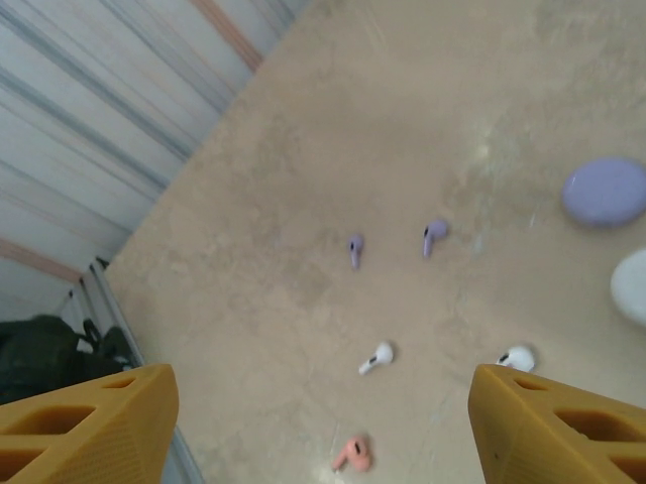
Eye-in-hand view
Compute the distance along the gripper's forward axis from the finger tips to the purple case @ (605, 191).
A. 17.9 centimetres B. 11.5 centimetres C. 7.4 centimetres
A. 17.9 centimetres
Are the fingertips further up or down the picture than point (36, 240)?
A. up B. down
B. down
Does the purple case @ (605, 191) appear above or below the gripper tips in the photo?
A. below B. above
B. above
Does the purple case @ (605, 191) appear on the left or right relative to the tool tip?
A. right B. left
A. right
